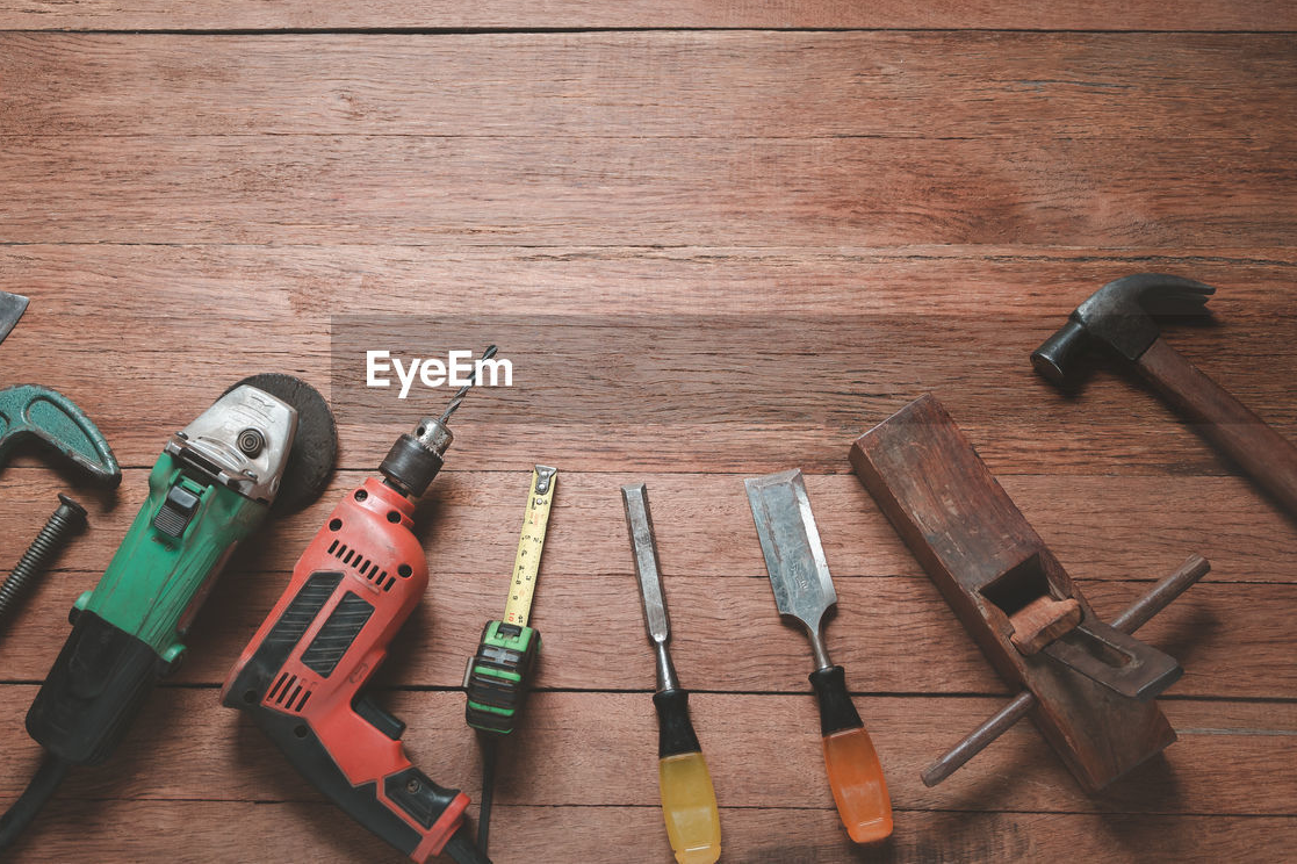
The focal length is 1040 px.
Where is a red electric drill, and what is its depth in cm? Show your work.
Pixel: (350, 652)
Endpoints: (358, 821), (491, 348)
Size in pixels = √((491 - 358)² + (821 - 348)²) = 491 px
Actual size ≈ 29.7 cm
Distance = focal length × actual size / size in pixels = 1040 × 29.7 / 491 = 62.9 cm
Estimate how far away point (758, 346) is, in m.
0.732
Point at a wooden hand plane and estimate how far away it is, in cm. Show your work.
Pixel: (1020, 600)
Endpoints: (883, 423), (1141, 762)
Size in pixels = √((1141 - 883)² + (762 - 423)²) = 426 px
Actual size ≈ 26.5 cm
Distance = focal length × actual size / size in pixels = 1040 × 26.5 / 426 = 64.7 cm
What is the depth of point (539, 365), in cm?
73.2
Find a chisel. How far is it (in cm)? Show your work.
Pixel: (828, 679)
Endpoints: (771, 477), (876, 841)
Size in pixels = √((876 - 771)² + (841 - 477)²) = 379 px
Actual size ≈ 24.6 cm
Distance = focal length × actual size / size in pixels = 1040 × 24.6 / 379 = 67.5 cm
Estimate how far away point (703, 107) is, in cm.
77.3
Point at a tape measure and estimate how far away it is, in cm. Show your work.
Pixel: (512, 630)
Endpoints: (485, 731), (548, 466)
Size in pixels = √((548 - 485)² + (731 - 466)²) = 272 px
Actual size ≈ 16.5 cm
Distance = focal length × actual size / size in pixels = 1040 × 16.5 / 272 = 63.1 cm
